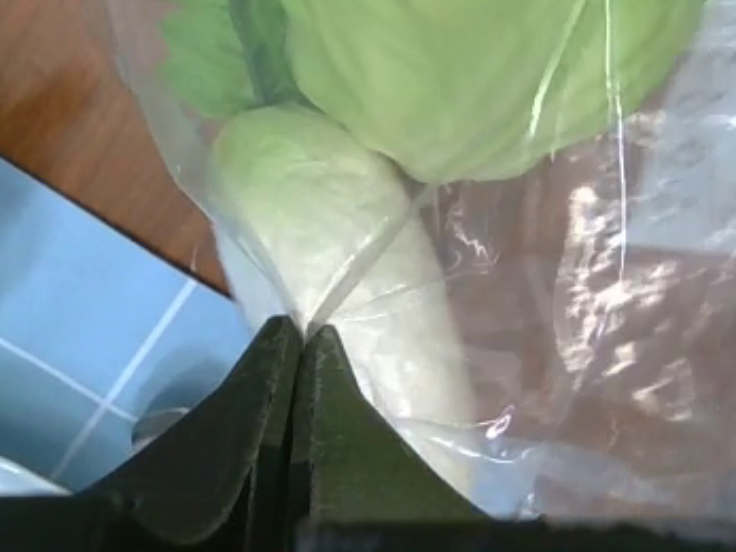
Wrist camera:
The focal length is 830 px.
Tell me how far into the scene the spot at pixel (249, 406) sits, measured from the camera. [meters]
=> That's 0.105 meters.
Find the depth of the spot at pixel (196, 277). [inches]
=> The spot at pixel (196, 277) sits about 11.7 inches away.
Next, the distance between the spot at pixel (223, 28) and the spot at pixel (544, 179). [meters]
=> Best guess: 0.097 meters.
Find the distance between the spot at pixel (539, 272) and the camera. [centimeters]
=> Approximately 24.8 centimeters.
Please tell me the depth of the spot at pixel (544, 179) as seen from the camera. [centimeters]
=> The spot at pixel (544, 179) sits about 23.3 centimeters away.
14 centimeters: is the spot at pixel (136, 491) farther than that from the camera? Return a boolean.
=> false
